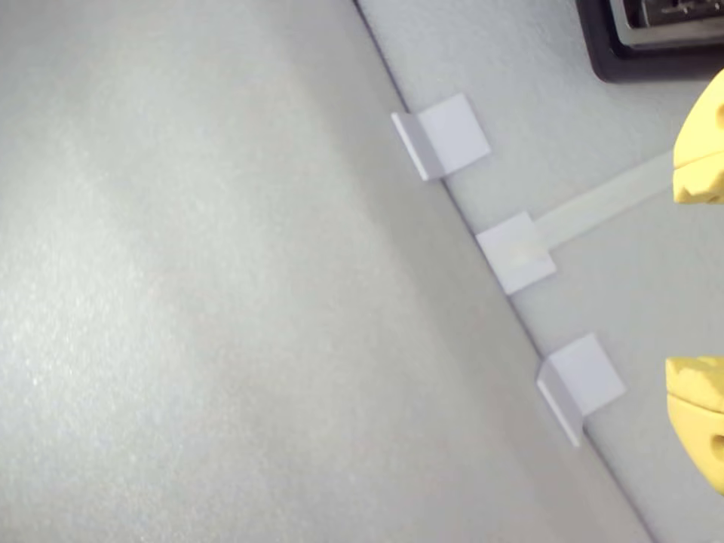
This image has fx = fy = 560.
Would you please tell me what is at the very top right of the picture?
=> It is part of an object with a black rim, a metallic inner frame and a dark interior.
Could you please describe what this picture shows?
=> Two yellow gripper fingers at the right edge are near a pale surface with three small white tabs along its edge, beside a smooth grey surface, with part of a black-rimmed object in the top right.
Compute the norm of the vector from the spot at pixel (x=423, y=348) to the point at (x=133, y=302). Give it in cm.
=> Approximately 21.1 centimetres.
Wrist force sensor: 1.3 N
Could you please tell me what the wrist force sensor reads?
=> The wrist force sensor reads 1.3 N.
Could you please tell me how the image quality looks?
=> Bright, slightly soft and grainy.
